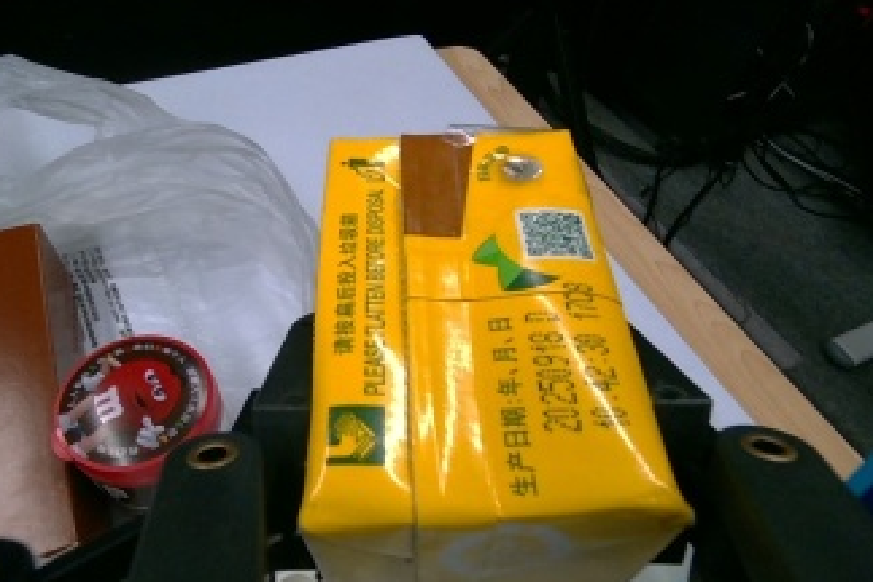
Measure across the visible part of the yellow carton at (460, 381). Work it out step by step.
Real size ≈ 3.9 cm
Endpoints: (317, 384), (643, 379)
Apparent size = √((643 − 317)² + (384 − 379)²) = 326 px
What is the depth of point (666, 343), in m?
0.386
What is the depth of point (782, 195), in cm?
155.6
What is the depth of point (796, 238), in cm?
146.3
